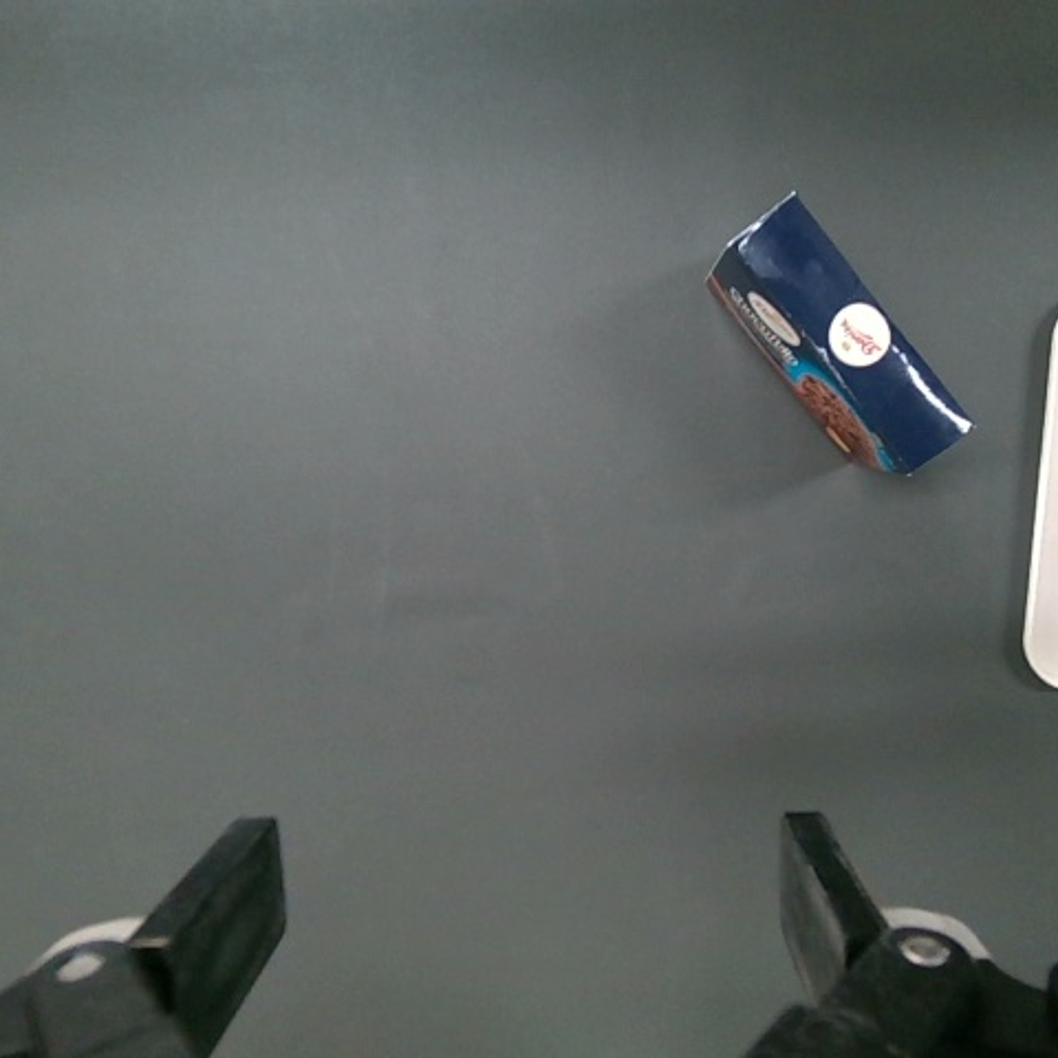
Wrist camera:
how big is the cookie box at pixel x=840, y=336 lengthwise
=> 0.158 m
